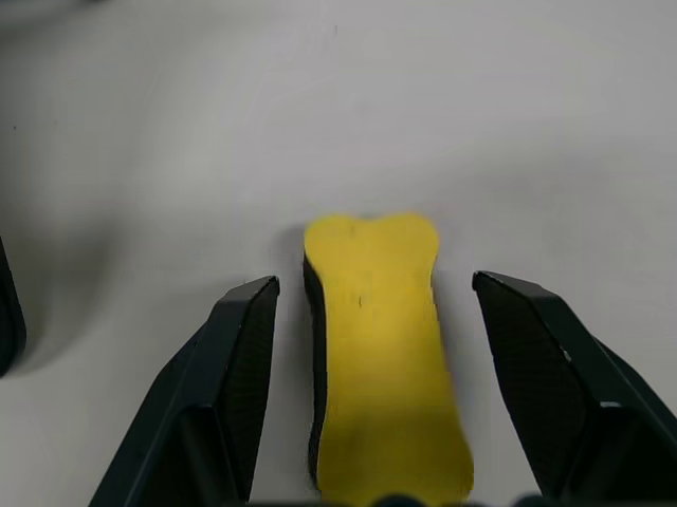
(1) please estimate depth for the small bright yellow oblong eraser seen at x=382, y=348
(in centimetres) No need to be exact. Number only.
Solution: 10
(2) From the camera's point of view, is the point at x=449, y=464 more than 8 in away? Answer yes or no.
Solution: No.
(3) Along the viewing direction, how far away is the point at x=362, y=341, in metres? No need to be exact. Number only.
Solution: 0.10
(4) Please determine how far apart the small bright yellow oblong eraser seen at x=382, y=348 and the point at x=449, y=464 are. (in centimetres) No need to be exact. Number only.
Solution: 3
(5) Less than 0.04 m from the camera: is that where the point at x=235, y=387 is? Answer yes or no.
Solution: No.
